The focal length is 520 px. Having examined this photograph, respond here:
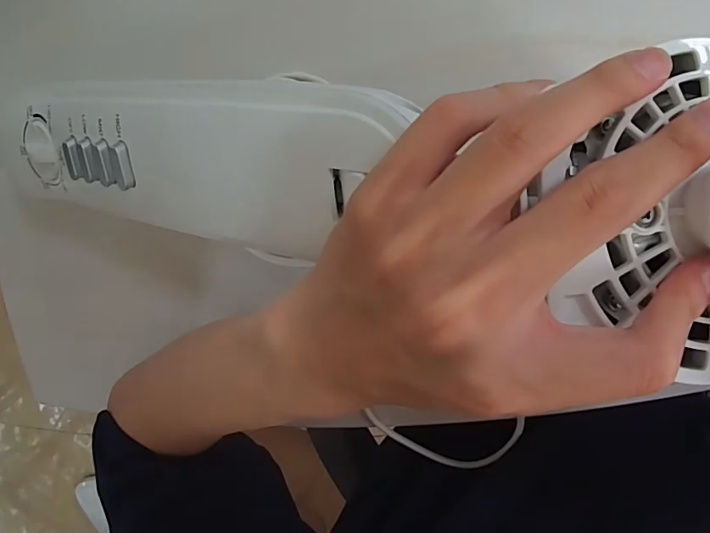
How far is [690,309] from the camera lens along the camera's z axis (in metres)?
0.125

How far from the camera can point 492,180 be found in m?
0.127

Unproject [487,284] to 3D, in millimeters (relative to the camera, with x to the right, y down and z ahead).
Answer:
(33, 5, 128)

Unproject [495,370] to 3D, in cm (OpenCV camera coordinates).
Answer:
(3.5, 2.7, 13.1)

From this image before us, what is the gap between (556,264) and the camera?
12.6 centimetres

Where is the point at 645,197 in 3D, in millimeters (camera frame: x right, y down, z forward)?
(74, -18, 118)

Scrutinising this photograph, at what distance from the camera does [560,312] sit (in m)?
0.144

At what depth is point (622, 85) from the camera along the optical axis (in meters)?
0.122

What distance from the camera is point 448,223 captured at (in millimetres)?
134

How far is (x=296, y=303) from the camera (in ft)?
0.630

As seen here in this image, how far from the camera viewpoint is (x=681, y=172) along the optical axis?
0.119 metres

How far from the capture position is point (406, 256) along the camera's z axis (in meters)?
0.138
